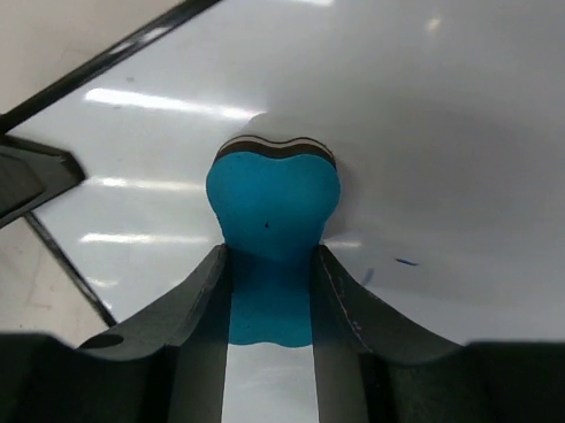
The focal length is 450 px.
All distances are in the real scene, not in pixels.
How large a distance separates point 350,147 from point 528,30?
0.194 feet

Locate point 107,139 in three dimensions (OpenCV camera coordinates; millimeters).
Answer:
(-62, -26, 157)

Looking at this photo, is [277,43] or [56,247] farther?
[56,247]

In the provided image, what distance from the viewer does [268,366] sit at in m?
0.194

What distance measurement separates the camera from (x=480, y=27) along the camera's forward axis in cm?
12.5

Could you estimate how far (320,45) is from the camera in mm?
133

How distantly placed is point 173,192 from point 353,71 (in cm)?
7.6

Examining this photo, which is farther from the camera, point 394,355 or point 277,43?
point 277,43

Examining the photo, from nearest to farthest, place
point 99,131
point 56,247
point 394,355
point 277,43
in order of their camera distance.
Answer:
point 394,355, point 277,43, point 99,131, point 56,247

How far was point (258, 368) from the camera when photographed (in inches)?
7.71

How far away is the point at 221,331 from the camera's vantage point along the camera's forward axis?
0.109 metres

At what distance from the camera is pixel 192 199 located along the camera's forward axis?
0.536ft

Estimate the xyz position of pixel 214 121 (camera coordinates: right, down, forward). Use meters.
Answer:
(-0.023, -0.030, 0.149)

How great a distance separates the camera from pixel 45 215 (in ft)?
0.577

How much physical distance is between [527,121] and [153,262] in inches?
5.55

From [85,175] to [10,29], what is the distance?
1.182 ft

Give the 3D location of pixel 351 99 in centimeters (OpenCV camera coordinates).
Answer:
(2.1, -3.5, 13.9)

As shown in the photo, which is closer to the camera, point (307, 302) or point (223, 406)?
point (307, 302)

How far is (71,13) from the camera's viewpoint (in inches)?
15.40

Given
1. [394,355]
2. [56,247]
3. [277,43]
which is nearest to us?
[394,355]

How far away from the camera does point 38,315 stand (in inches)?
13.61

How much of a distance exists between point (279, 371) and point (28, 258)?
26.6cm

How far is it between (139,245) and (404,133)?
0.353ft
